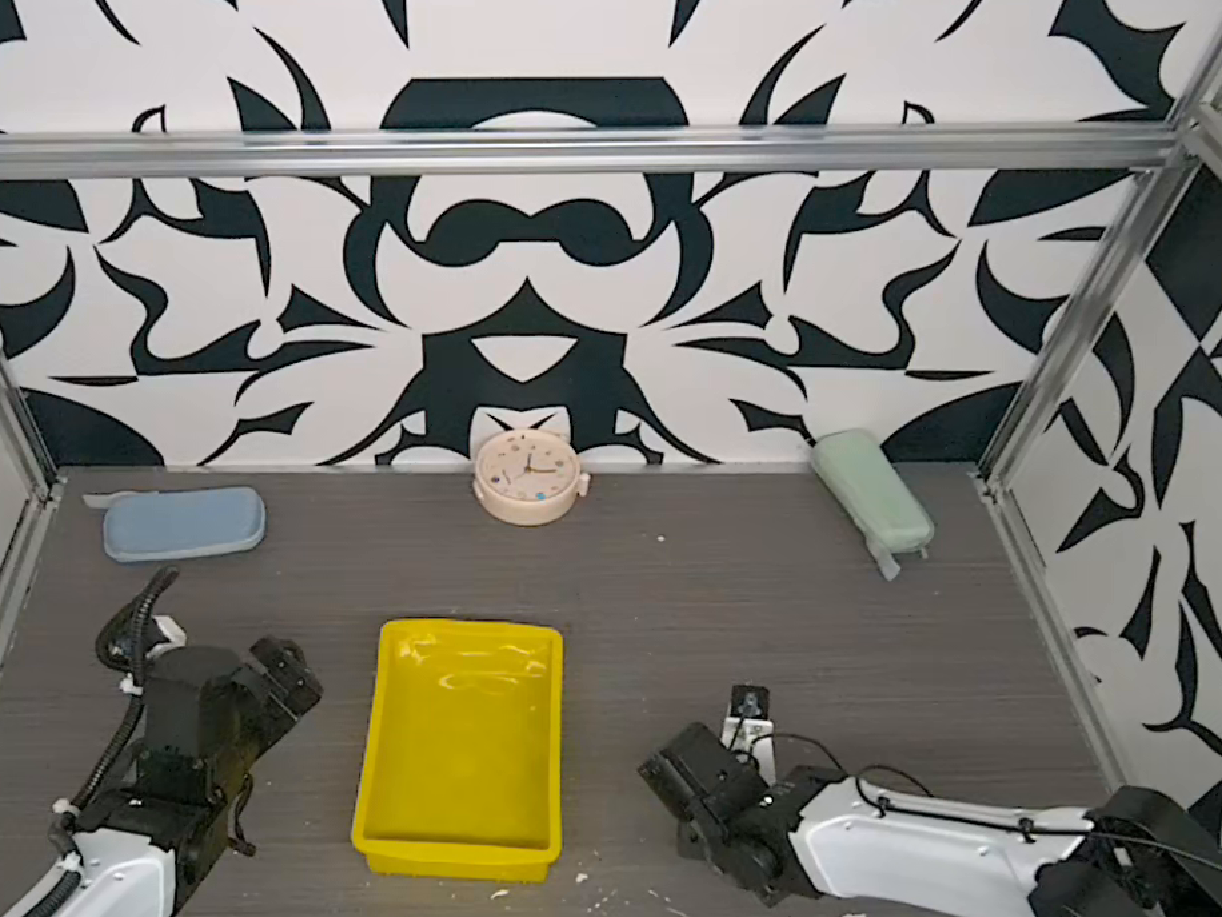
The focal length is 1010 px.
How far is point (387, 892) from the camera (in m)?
0.906
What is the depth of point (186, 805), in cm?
64.9
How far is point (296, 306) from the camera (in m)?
1.108
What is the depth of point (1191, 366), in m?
0.955
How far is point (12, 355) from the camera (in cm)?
115.4
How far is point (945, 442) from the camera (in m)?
1.245
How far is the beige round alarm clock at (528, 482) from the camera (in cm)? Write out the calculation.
True size ≈ 13.0 cm
Edge pixels: (490, 444), (565, 519)
Size in pixels = √((565 - 490)² + (519 - 444)²) = 106 px
Distance = focal length · true size / size in pixels = 1010 · 13.0 / 106 = 123.9 cm
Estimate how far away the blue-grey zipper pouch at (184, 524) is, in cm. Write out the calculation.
True size ≈ 19.0 cm
Edge pixels: (101, 526), (266, 522)
Size in pixels = √((266 - 101)² + (526 - 522)²) = 165 px
Distance = focal length · true size / size in pixels = 1010 · 19.0 / 165 = 116.3 cm
